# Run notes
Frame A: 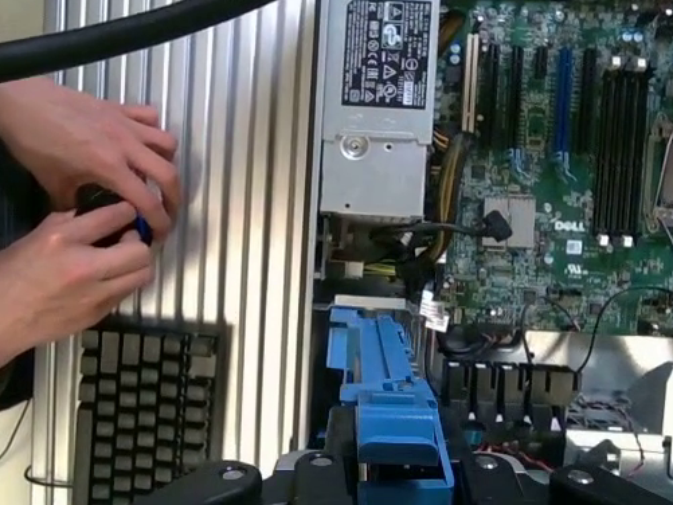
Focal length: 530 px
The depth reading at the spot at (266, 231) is 19 in.
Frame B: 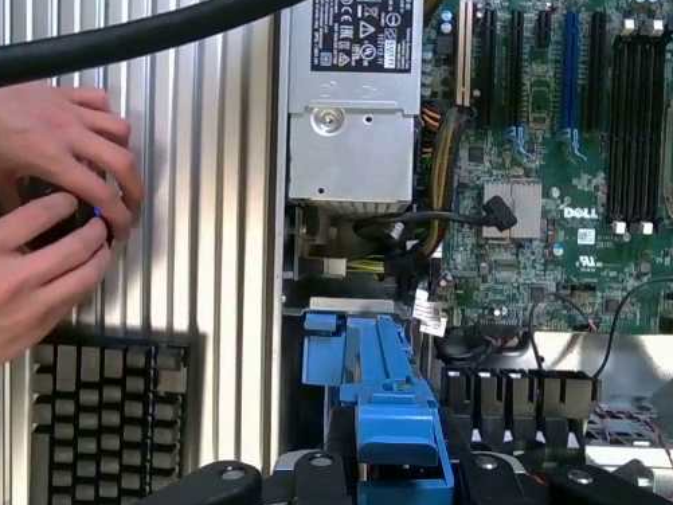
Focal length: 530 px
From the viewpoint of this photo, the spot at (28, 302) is 13 in away.
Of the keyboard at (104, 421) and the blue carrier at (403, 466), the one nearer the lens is the blue carrier.
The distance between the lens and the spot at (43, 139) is 15 in.
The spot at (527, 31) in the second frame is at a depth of 16 in.
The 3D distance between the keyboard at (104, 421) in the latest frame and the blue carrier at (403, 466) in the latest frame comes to 15 in.
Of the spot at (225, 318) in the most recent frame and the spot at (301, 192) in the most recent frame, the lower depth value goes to the spot at (301, 192) in the most recent frame.
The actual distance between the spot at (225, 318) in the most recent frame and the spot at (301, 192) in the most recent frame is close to 8 in.
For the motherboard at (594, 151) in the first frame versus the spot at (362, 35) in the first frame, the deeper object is the motherboard at (594, 151) in the first frame.
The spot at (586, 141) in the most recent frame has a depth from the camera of 16 in.
